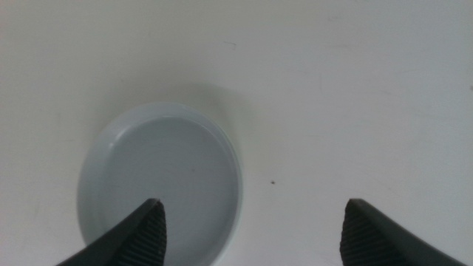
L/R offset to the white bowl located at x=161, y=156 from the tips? Left 3.4 inches.
